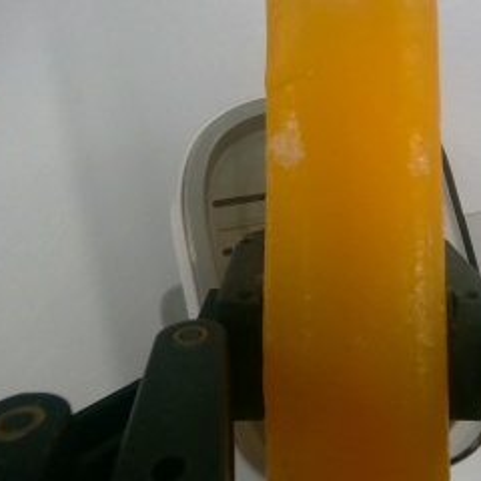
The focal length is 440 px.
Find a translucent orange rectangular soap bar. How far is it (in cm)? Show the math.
Location: (353, 267)
Endpoints: (267, 240), (441, 240)
Size in the image = 441 - 267 = 174 px
Physical size ≈ 2.9 cm
Depth = focal length × physical size / size in the image = 440 × 2.9 / 174 = 7.3 cm
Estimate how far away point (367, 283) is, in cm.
6.9
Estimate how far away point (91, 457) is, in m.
0.061
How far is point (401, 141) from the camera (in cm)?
7.0
